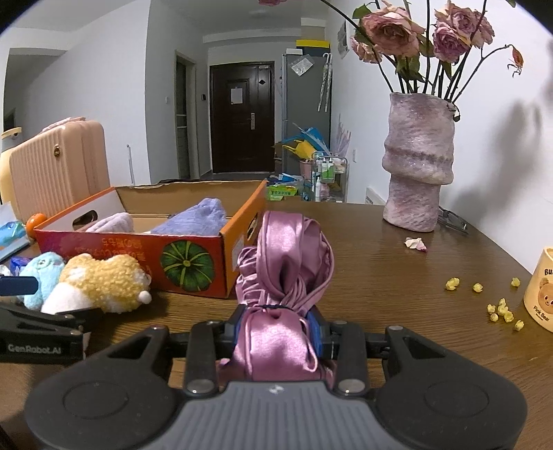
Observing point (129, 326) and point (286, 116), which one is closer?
point (129, 326)

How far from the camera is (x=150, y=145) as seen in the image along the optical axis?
2467 mm

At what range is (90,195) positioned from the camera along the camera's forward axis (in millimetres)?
478

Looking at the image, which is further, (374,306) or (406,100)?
(406,100)

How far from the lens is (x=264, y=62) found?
12.161 feet

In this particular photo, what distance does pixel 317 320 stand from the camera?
11.4 centimetres

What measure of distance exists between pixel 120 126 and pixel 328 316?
3083 mm

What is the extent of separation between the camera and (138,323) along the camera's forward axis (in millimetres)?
216

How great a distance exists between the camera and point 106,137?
2297mm

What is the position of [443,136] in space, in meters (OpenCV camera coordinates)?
(0.270, -0.183, 0.324)

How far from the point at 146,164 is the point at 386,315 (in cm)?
293.1

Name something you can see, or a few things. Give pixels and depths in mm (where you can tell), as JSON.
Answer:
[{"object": "pink satin cloth", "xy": [287, 263], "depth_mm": 127}, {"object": "purple vase", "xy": [416, 173], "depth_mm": 361}, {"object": "box", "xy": [194, 256], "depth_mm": 233}, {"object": "cream cup", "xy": [541, 291]}]

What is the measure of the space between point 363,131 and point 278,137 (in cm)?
329.3

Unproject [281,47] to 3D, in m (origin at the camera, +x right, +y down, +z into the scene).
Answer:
(0.073, -3.590, 3.524)

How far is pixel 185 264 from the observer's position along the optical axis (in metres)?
0.239

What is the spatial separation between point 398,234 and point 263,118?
4.531 metres

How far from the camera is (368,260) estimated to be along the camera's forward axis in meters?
0.327

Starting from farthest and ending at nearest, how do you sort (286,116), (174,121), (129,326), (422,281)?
(174,121) > (286,116) > (422,281) > (129,326)
